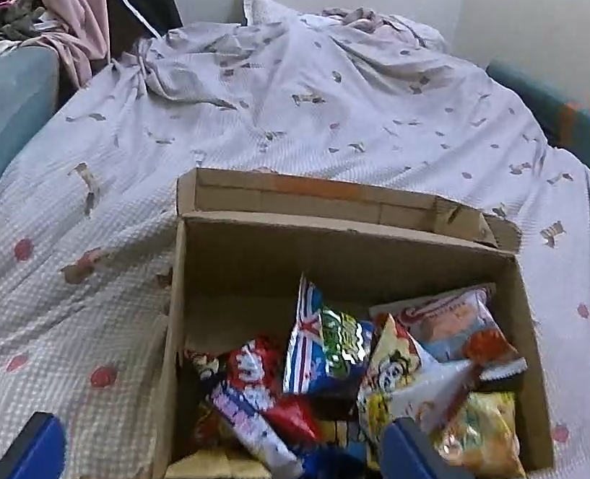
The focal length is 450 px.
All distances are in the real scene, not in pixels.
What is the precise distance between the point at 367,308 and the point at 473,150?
2.102ft

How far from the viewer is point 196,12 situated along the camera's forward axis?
4.716ft

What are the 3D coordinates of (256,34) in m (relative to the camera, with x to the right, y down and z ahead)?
(-0.093, -0.618, 1.239)

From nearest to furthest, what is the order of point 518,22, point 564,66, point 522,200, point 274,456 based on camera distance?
point 274,456 < point 522,200 < point 564,66 < point 518,22

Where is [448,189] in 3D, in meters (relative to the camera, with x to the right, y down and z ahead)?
(0.269, -0.092, 0.744)

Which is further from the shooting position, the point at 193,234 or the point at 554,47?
the point at 554,47

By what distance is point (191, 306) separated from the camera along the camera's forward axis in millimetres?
379

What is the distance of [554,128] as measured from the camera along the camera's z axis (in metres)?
1.232

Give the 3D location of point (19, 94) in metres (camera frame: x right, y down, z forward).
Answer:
(-0.367, -0.216, 0.508)

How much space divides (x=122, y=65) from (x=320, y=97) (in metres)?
0.516

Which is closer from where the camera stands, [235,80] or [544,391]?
[544,391]

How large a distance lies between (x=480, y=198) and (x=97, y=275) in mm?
621

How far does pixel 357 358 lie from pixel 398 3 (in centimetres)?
171.0

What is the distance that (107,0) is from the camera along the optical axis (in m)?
1.082

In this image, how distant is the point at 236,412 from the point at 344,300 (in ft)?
0.575

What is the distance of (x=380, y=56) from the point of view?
1.305m

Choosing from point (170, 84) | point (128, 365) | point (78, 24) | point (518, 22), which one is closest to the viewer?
point (128, 365)

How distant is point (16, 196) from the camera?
435mm

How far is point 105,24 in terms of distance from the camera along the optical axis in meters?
1.017

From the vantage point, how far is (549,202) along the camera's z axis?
29.05 inches

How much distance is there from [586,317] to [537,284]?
0.286 ft

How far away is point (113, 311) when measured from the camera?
0.408 meters

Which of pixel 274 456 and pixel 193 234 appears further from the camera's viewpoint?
pixel 193 234
